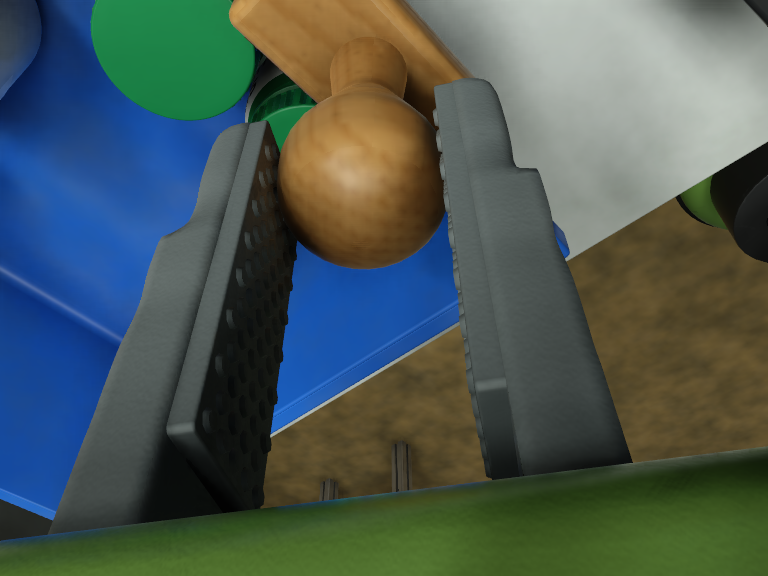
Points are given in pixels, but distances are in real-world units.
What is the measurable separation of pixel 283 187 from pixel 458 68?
6.6cm

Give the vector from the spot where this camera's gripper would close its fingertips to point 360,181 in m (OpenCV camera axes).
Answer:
(0.000, 0.018, -0.031)

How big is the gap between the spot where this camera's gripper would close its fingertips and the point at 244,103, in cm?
22.0

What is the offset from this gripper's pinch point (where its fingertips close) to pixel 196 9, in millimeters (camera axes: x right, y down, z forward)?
(-62, -63, 99)

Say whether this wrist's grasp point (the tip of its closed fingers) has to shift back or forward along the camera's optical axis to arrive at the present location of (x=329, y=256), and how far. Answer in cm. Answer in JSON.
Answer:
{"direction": "back", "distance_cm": 1.9}

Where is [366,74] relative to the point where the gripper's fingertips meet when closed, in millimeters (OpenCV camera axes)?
(1, -9, 0)

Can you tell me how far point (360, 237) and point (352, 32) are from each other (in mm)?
62

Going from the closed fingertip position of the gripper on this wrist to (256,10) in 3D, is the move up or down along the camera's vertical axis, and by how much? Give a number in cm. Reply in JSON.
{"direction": "up", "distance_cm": 2.5}

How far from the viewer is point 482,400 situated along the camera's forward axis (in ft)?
0.238

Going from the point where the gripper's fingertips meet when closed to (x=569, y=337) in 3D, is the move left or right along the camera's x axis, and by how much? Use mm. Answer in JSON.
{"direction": "right", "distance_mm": 24}

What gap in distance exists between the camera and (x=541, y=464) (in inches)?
2.43

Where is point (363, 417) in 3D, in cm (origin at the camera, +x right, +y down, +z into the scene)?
(-5.4, 34.1, 180.3)

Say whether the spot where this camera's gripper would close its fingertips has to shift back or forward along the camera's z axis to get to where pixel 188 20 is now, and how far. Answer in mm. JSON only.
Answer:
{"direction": "forward", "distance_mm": 102}

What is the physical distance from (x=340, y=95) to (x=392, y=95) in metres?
0.010

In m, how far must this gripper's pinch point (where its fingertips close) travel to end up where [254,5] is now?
0.036

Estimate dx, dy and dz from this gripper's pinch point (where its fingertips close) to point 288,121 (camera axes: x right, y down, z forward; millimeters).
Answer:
(-33, -31, 129)

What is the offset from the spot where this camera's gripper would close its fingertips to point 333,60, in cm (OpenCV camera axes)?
(-0.7, -1.6, 1.3)

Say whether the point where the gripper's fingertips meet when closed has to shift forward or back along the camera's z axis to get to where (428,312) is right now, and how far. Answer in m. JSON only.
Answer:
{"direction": "forward", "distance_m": 0.135}

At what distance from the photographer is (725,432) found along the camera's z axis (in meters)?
1.849

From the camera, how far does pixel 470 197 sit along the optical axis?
9.5 centimetres
